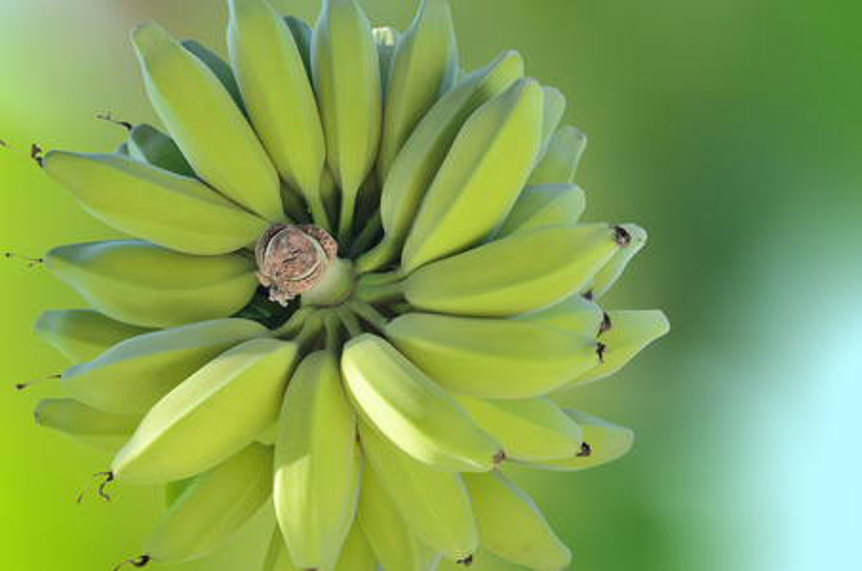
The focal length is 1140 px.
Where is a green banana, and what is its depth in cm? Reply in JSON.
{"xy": [155, 202], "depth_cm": 55.3}
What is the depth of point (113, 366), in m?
0.53
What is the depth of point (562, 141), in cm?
66.5
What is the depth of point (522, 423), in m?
0.57
